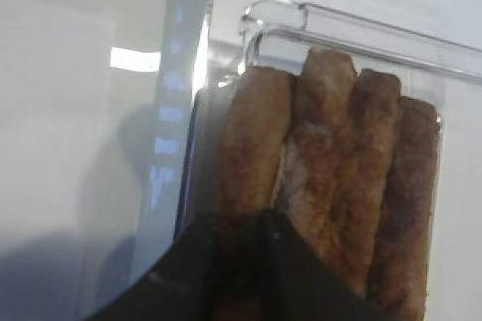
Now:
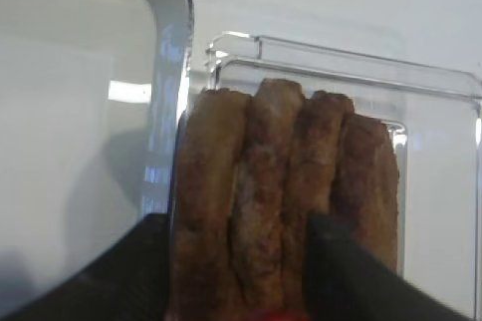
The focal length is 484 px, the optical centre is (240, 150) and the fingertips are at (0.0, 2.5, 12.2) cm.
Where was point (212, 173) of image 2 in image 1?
[261, 160]
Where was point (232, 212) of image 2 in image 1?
[275, 203]
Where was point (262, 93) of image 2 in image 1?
[312, 63]
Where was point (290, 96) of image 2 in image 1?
[344, 69]
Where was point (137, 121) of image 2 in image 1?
[144, 96]
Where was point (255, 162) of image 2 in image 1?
[308, 145]
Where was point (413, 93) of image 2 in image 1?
[459, 80]
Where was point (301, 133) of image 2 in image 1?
[354, 114]
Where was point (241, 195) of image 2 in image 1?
[289, 184]
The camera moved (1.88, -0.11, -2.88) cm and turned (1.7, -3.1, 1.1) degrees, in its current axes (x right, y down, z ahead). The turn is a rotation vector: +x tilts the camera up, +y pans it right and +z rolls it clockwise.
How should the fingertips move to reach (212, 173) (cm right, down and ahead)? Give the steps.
Same point in image 1: (261, 160)
Lens distortion: small
With the camera's turn undone = (261, 160) rotated by (-1.7, 3.1, -1.1) degrees = (288, 174)
Parallax in x = 288 - 212 = 76 px
Pixels from centre = 288 - 240 = 48 px
Depth = (focal length * move right - pixels from centre * move ahead) / parallax = (484 * 1.88 - 48 * (-2.88)) / 76 = (909.92 - (-138.24)) / 76 = 1048.16 / 76 = 13.8 cm
Right of the camera = (x - centre x) * depth / focal length = (212 - 240) * 13.8 / 484 = -0.8 cm
Down from the camera = (y - centre y) * depth / focal length = (173 - 150) * 13.8 / 484 = 0.7 cm
From the fingertips = (right, down, depth) - fingertips = (-0.8, 0.7, 13.8) - (0.0, 2.5, 12.2) = (-0.8, -1.8, 1.6) cm
Between the fingers? no
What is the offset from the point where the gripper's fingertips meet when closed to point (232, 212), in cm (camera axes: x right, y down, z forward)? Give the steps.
Same point in image 1: (275, 203)
Lens distortion: small
With the camera's turn undone = (275, 203) rotated by (-1.7, 3.1, -1.1) degrees = (303, 217)
Parallax in x = 303 - 232 = 71 px
Pixels from centre = 303 - 240 = 63 px
Depth = (focal length * move right - pixels from centre * move ahead) / parallax = (484 * 1.88 - 63 * (-2.88)) / 71 = (909.92 - (-181.44)) / 71 = 1091.36 / 71 = 15.4 cm
Right of the camera = (x - centre x) * depth / focal length = (232 - 240) * 15.4 / 484 = -0.3 cm
Down from the camera = (y - centre y) * depth / focal length = (212 - 150) * 15.4 / 484 = 2.0 cm
From the fingertips = (right, down, depth) - fingertips = (-0.3, 2.0, 15.4) - (0.0, 2.5, 12.2) = (-0.3, -0.5, 3.2) cm
Between the fingers? no
